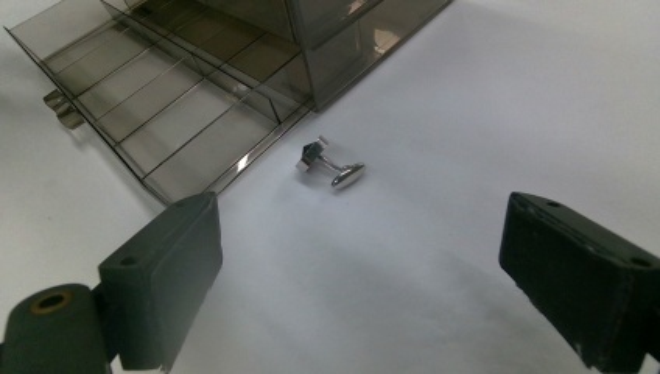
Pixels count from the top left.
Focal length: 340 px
The surface at (x=523, y=246) is how far from the camera? Use a full sentence. Measured from the camera, the surface at (x=523, y=246) is 3 inches away.
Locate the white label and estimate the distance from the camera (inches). I can't tell, because I don't see any white label.
Please tell me the depth of the surface at (x=136, y=108) as seen from the camera. Use a full sentence. The range from the camera to the surface at (x=136, y=108) is 8 inches.
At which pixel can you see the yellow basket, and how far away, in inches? I don't see any yellow basket in this image.
